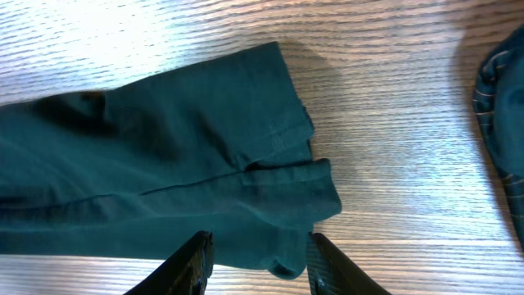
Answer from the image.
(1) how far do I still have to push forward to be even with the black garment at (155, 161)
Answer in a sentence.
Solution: The fingertips would draw level with the black garment at (155, 161) after a forward move of 7.8 centimeters.
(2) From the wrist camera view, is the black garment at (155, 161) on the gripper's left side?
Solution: Yes
